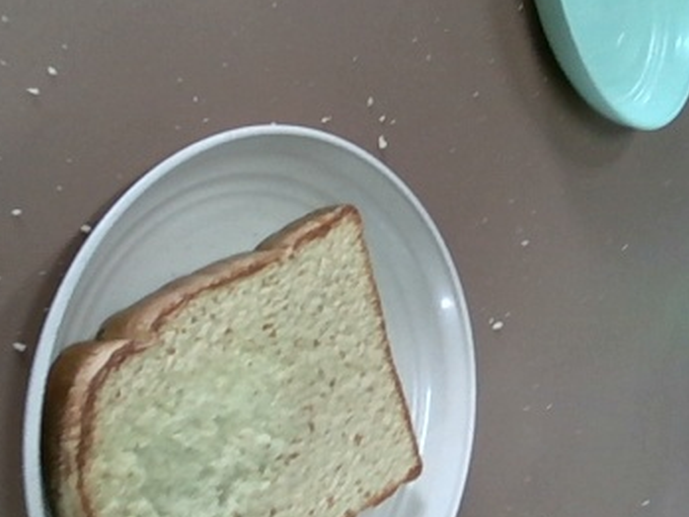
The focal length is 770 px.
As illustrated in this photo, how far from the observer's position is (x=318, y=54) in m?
0.305

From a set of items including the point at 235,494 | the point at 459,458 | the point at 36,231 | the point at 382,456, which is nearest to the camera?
the point at 36,231

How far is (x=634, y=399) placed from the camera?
498 millimetres

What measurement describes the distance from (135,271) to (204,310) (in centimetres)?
2.4

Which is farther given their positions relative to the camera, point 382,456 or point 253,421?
point 382,456

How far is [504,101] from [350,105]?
0.115 m

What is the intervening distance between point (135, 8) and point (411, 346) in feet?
0.559

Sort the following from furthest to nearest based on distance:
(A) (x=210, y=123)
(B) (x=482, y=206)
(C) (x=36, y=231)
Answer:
(B) (x=482, y=206)
(A) (x=210, y=123)
(C) (x=36, y=231)

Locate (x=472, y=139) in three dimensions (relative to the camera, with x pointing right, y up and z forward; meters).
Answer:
(0.061, 0.057, 0.378)

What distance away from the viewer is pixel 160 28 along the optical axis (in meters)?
0.252

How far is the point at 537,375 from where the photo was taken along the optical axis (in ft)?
1.361

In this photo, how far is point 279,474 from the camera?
0.255m

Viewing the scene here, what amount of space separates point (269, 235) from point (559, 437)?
0.238 meters

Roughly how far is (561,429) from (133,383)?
0.289 metres

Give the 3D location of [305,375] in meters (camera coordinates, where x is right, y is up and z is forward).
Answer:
(-0.014, -0.041, 0.265)

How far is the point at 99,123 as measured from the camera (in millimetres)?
234

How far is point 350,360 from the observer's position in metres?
0.282

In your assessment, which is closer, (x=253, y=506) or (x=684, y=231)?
(x=253, y=506)

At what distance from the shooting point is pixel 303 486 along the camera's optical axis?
0.863ft

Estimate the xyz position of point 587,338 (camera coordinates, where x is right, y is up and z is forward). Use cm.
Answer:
(14.0, -4.7, 45.5)

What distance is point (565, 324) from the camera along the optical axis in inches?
17.19

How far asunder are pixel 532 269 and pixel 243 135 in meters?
0.217

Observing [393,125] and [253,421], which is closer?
[253,421]
